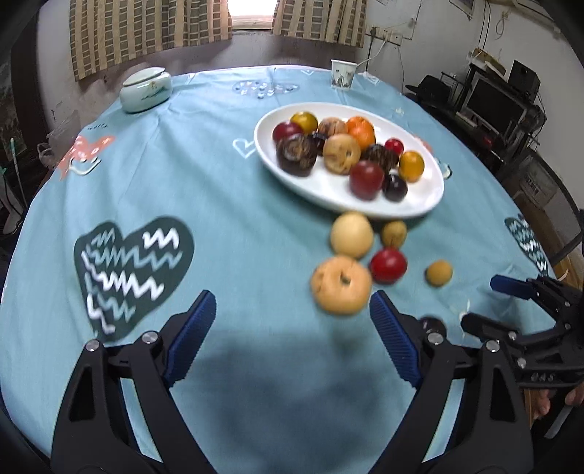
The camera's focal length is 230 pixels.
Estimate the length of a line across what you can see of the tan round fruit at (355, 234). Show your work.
True size ≈ 3.8 cm
Opposite edges: (331, 229), (373, 239)
Size in the image = √((373 − 331)² + (239 − 229)²) = 43 px
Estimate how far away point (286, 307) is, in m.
0.162
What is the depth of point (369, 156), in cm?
24.0
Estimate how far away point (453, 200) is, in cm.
26.9
